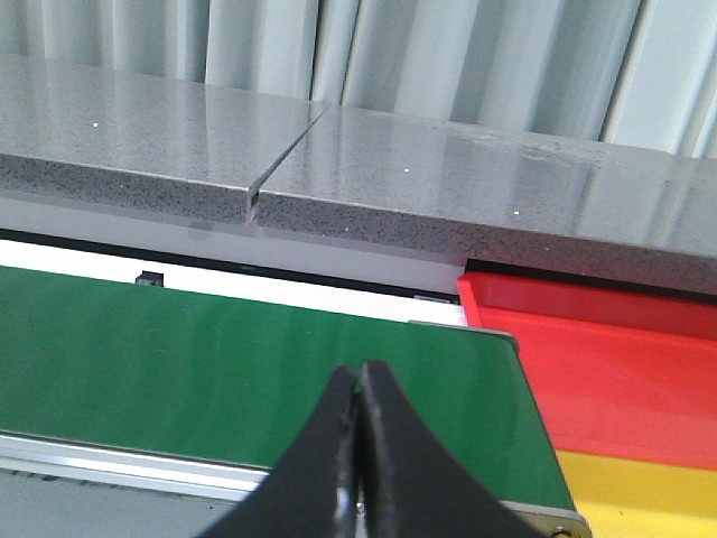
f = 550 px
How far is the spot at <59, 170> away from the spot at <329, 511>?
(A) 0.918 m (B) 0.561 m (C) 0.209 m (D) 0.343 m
B

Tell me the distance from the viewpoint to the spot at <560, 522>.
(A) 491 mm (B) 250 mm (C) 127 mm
B

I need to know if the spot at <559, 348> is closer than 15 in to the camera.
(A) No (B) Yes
A

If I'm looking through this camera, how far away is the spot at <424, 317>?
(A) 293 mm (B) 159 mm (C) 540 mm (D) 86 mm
C

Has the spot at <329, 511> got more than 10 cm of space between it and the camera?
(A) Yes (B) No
B

